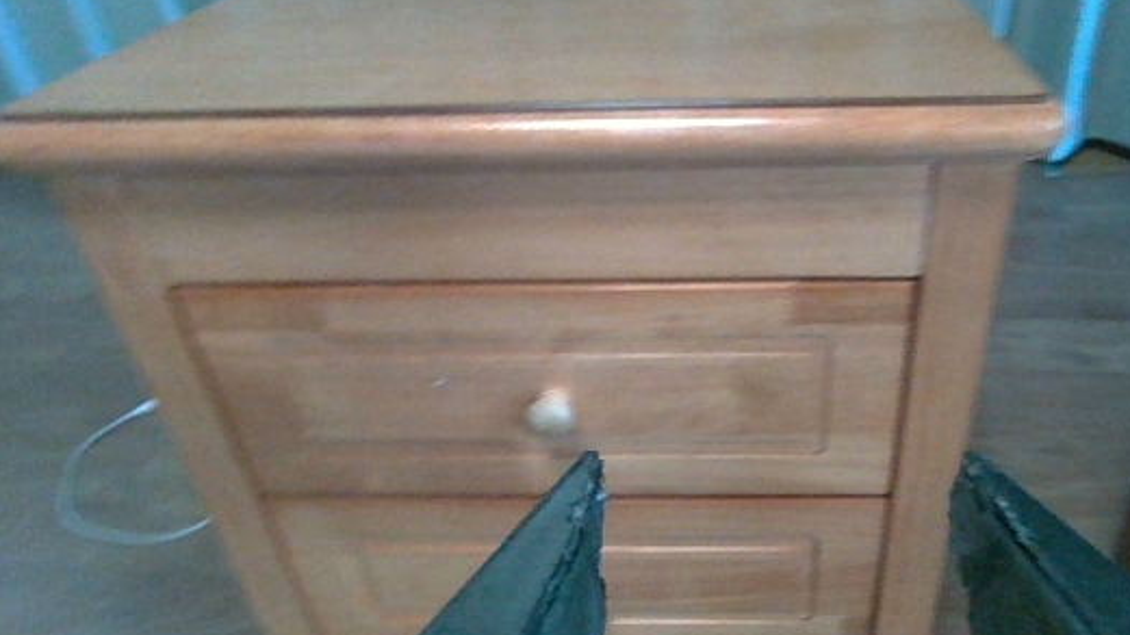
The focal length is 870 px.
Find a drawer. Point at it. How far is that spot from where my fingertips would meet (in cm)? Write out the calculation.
Where the fingertips would meet: at (760, 472), depth ≈ 10.0 cm
Drawer: at (723, 389), depth ≈ 46.4 cm
Forward = object depth − fingertip depth = 46.4 − 10.0 = 36.4 cm
Right of the fingertips ≈ 0.9 cm
Down from the fingertips ≈ 3.7 cm
Distance = √(forward² + right² + down²) = √(36.4² + 0.9² + 3.7²) = 36.6 cm
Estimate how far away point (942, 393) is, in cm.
46.3
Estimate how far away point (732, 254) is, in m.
0.42
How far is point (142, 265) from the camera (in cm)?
42.8
